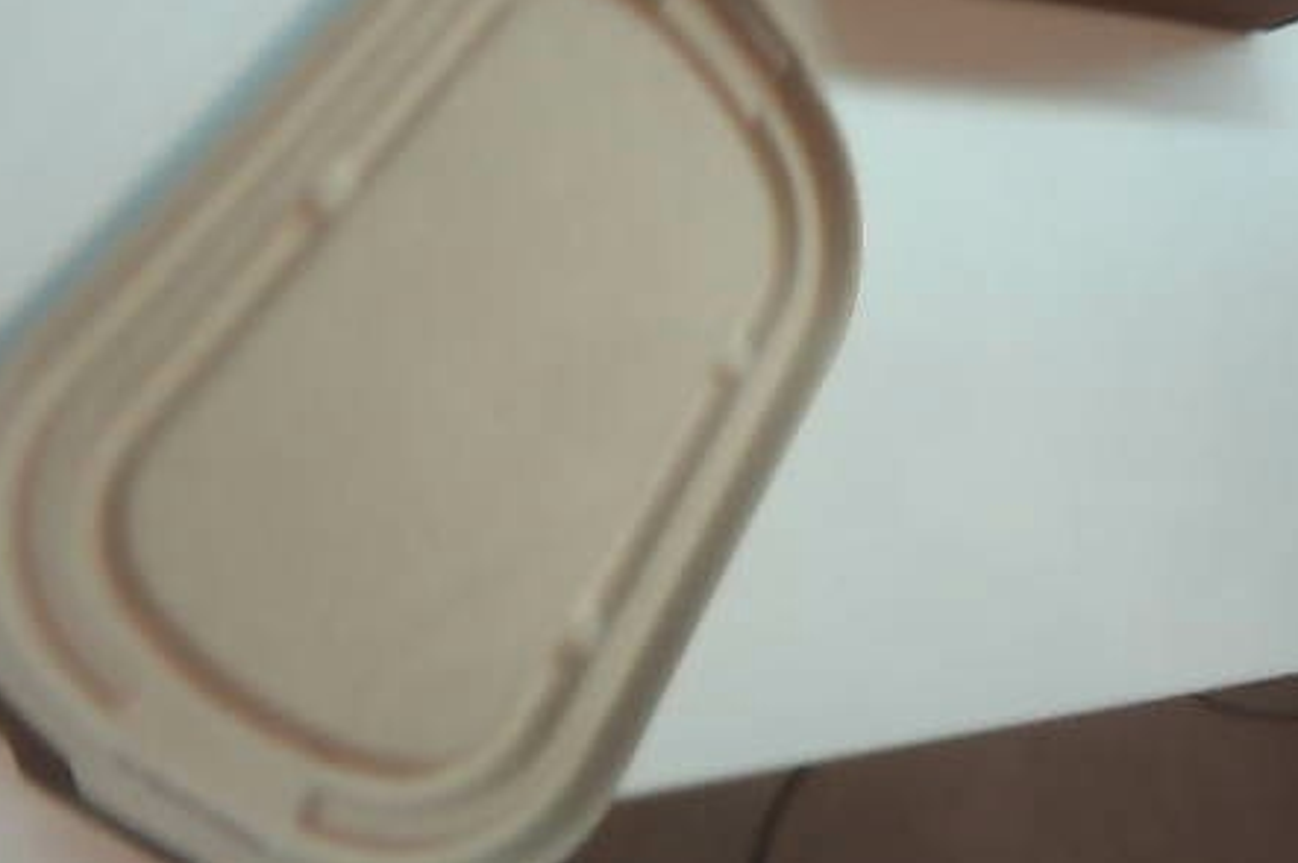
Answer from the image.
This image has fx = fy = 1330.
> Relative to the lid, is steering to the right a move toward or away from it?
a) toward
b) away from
b)
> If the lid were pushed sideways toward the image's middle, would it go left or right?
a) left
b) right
b)
